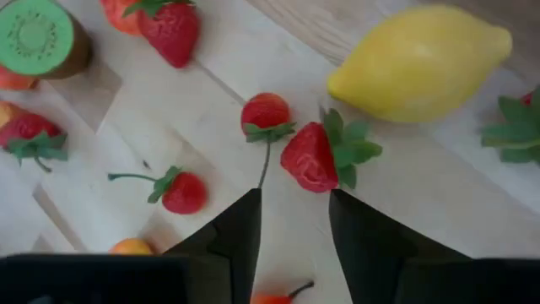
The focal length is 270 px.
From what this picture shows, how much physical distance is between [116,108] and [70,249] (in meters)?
0.120

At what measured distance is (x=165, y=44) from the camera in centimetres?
14.8

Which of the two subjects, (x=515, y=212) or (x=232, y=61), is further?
(x=232, y=61)

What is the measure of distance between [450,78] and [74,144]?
0.781 ft

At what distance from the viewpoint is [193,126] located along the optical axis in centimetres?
16.9

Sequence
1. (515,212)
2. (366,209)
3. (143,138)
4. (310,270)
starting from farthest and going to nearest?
(143,138) → (310,270) → (515,212) → (366,209)

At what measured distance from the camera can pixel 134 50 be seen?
181 mm

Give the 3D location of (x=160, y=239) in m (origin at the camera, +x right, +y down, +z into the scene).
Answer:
(-0.073, 0.057, 0.183)

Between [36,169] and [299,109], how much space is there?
0.222 m

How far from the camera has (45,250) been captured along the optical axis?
224 millimetres

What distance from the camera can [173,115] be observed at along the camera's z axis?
0.570ft

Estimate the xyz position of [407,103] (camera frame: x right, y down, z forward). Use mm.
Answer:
(52, -19, 104)

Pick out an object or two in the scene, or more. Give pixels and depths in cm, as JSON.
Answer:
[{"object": "small red stemmed fruit", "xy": [266, 111], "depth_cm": 13.6}, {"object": "strawberry", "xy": [316, 158], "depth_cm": 11.6}, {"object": "lemon", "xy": [422, 59], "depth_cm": 9.6}]

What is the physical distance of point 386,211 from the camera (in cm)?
13.5

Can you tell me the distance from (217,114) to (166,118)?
37 millimetres

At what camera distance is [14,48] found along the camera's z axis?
167 mm

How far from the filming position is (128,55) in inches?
7.21
